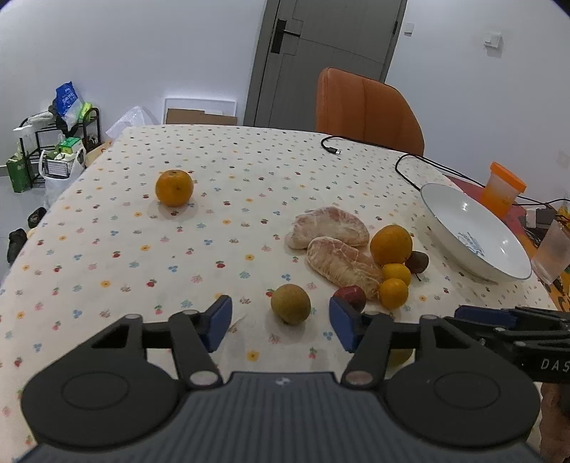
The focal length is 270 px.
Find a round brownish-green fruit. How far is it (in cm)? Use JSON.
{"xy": [289, 299], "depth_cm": 17.0}
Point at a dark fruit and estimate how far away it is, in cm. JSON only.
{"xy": [351, 291], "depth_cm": 18.3}
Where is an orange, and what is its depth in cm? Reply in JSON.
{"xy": [175, 185], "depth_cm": 23.5}
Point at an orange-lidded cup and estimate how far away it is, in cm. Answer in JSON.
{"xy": [503, 187], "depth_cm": 41.6}
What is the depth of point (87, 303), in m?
0.147
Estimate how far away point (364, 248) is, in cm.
26.0
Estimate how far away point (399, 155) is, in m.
0.560
